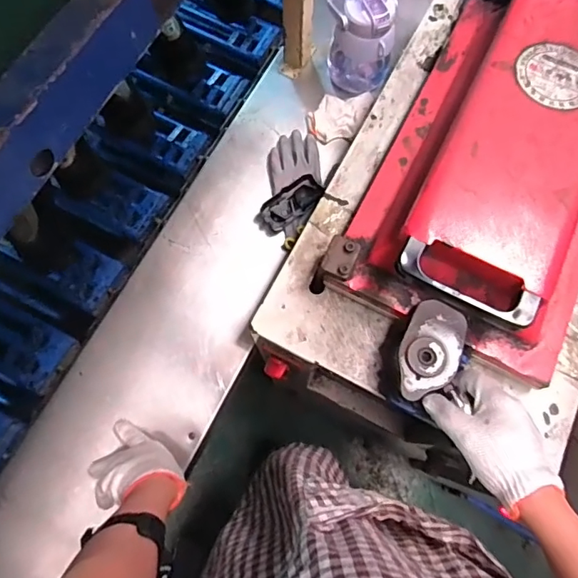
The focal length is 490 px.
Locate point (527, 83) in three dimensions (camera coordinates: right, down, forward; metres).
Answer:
(0.291, -0.251, 0.572)

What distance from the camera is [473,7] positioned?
714 millimetres

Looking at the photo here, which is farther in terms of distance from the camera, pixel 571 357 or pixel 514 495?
pixel 571 357

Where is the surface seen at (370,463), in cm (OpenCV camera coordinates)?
(23.2, 48.7, 142.5)

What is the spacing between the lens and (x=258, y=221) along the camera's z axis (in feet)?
2.718

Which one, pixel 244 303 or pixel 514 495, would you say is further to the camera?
pixel 244 303

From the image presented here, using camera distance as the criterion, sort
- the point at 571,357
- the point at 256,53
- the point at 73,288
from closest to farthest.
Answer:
the point at 571,357, the point at 73,288, the point at 256,53

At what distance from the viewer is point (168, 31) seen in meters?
0.839

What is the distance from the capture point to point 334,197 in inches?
26.62

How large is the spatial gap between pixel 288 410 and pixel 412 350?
94.5 centimetres

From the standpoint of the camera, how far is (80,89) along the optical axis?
0.453 meters

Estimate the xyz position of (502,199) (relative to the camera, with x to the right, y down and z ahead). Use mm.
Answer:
(233, -98, 525)

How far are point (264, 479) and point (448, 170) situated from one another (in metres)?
0.464

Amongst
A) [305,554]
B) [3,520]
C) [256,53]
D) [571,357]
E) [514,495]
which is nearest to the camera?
[305,554]

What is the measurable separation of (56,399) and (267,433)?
801 mm

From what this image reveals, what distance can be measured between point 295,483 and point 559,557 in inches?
10.07

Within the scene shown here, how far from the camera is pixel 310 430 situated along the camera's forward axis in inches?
56.78

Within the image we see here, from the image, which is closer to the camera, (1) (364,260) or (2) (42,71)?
(2) (42,71)

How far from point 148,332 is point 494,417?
20.66 inches

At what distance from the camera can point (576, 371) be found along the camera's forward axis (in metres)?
0.613

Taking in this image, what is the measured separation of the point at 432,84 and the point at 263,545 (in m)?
0.631

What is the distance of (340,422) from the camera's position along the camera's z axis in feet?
4.667

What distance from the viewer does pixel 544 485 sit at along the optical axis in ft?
1.547
